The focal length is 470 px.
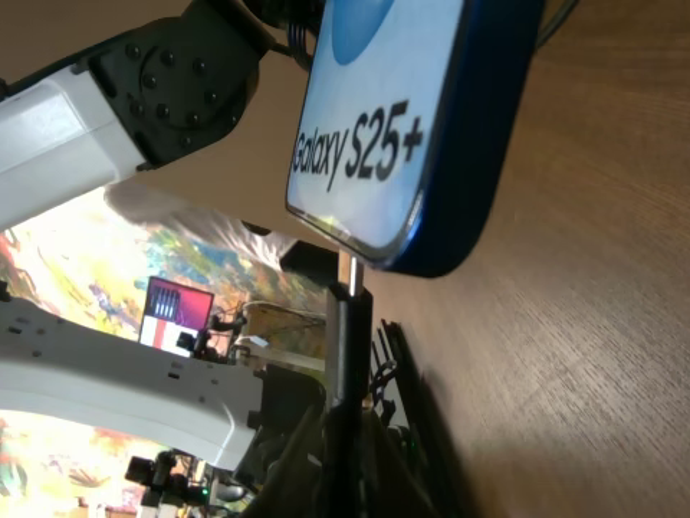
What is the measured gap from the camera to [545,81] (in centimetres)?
41.6

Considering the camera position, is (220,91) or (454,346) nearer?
(220,91)

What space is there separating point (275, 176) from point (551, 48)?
0.52m

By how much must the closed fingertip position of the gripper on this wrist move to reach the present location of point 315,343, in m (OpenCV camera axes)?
(-0.161, 0.423, 2.451)

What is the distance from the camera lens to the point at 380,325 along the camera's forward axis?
1.904 ft

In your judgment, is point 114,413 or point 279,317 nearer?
point 114,413

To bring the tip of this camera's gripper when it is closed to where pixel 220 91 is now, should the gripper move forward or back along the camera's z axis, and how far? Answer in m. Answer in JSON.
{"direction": "forward", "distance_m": 0.123}

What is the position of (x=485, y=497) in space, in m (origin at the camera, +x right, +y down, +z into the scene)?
(0.101, 0.171, 0.333)

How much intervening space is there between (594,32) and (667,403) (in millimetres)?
294

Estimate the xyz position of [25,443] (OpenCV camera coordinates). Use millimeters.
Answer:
(-1949, 1126, 2837)

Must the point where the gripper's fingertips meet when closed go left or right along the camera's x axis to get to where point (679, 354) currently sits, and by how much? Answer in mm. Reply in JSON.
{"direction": "right", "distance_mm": 166}

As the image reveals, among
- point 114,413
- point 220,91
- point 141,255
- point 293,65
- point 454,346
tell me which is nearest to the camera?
point 220,91

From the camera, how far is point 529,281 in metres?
0.36

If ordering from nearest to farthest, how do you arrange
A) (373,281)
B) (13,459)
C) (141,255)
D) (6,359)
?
1. (6,359)
2. (373,281)
3. (141,255)
4. (13,459)

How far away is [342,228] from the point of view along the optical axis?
6.5 cm

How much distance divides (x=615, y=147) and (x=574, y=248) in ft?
0.24

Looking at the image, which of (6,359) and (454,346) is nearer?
(6,359)

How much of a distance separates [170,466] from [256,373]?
1.19 m

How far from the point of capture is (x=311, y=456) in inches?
2.74

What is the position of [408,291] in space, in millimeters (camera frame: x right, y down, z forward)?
(78, 39, 570)

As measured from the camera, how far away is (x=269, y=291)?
260.2cm

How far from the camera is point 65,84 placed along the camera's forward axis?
0.22m

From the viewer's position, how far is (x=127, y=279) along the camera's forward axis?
250.0 centimetres

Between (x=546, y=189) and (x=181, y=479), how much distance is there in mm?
1399

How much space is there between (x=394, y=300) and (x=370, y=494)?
0.55 metres

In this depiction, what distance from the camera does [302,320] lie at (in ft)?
8.41

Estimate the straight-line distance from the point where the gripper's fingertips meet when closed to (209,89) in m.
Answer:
0.18
